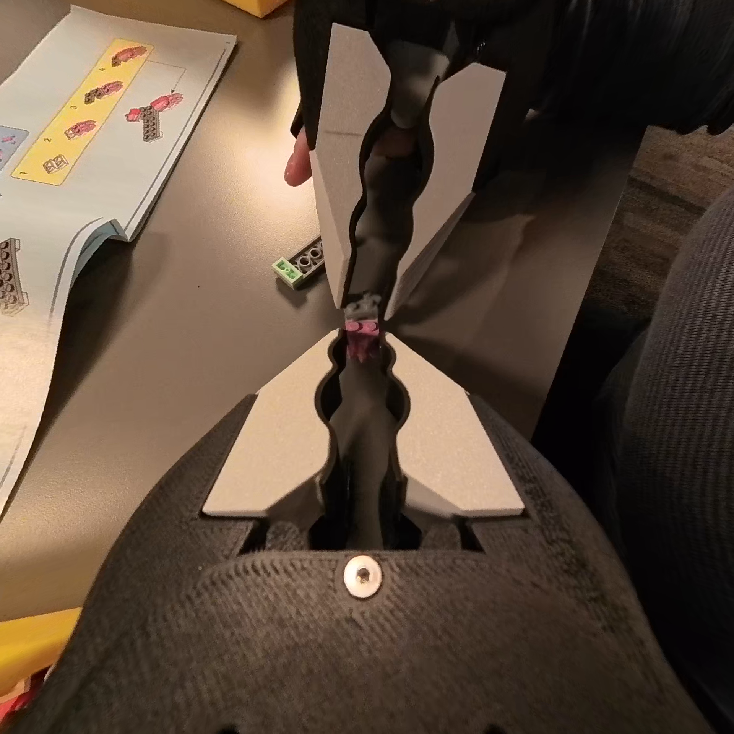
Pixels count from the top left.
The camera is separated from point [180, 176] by 7 inches.
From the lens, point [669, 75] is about 8 inches away.
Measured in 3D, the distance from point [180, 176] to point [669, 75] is 13 inches.
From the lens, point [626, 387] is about 9 inches away.
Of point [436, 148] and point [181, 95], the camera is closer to point [436, 148].
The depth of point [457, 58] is 5 inches.
